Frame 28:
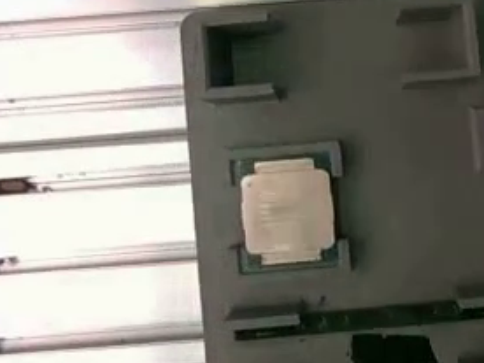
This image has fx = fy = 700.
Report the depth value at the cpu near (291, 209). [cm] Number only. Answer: 32.6
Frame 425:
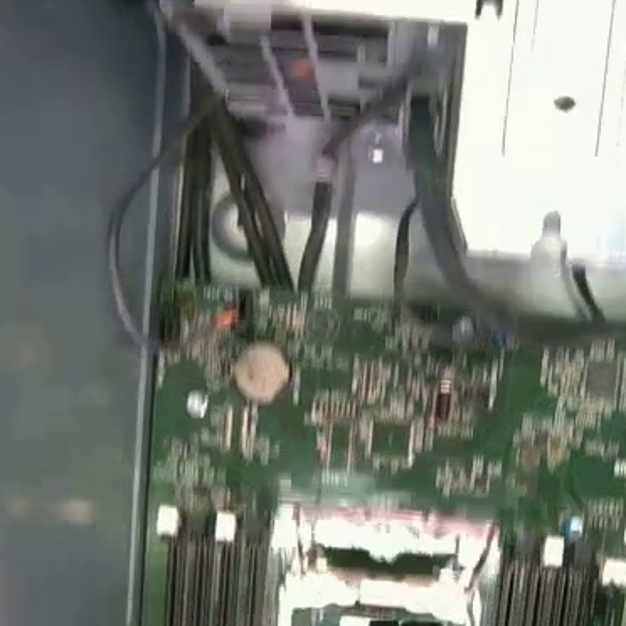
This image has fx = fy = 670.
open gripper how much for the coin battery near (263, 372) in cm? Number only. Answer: 2.2
